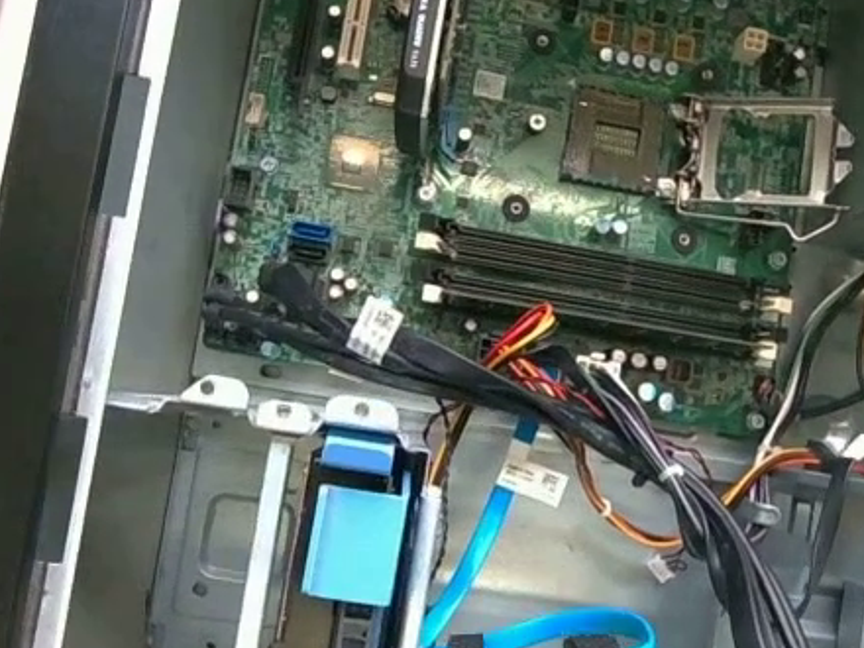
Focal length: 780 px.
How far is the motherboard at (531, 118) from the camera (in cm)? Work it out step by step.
Real span ≈ 24.2 cm
Edge pixels: (252, 62), (818, 177)
Span in the image = √((818 − 252)² + (177 − 62)²) = 578 px
Depth = focal length × real span / span in the image = 780 × 24.2 / 578 = 32.7 cm
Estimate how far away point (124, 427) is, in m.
0.258
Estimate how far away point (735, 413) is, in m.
0.340
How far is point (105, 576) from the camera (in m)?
0.257
